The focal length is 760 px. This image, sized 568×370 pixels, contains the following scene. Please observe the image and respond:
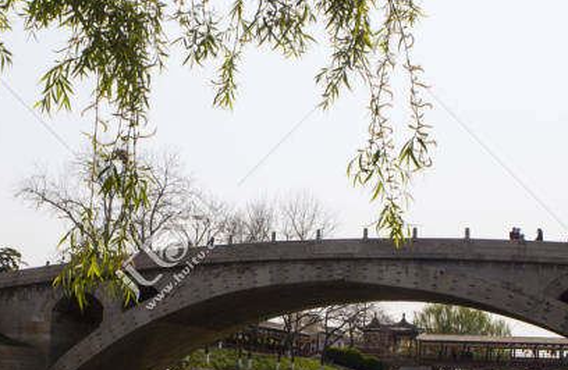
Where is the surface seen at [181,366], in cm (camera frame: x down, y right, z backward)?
(1032, -577, -4219)

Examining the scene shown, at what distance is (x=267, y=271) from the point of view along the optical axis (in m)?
28.1

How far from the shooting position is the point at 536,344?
5097cm

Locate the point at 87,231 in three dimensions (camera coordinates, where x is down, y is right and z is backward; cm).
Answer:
(17, -72, -270)

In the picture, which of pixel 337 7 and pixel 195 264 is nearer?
pixel 337 7

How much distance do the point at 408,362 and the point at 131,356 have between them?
3334 cm

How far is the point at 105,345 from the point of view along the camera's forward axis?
98.4ft

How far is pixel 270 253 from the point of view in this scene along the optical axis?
2837 cm

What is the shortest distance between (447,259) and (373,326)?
134 ft

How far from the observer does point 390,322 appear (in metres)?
69.5

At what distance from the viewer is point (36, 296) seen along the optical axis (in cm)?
3309

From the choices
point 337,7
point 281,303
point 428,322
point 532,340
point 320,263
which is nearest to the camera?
point 337,7

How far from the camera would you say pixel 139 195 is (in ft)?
9.12

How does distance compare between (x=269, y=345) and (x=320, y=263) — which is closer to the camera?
(x=320, y=263)

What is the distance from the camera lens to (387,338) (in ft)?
214

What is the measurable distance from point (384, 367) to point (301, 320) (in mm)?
8844

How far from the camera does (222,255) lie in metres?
29.1

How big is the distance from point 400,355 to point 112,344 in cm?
3903

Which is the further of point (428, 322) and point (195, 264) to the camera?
point (428, 322)

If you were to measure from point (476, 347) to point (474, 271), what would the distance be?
37359 millimetres

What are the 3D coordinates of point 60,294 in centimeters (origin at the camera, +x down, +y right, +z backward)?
(458, -938, -3086)

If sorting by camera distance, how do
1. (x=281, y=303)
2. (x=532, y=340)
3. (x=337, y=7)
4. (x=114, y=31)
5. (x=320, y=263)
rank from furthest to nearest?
(x=532, y=340) → (x=281, y=303) → (x=320, y=263) → (x=337, y=7) → (x=114, y=31)

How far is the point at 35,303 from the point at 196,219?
14.5 metres
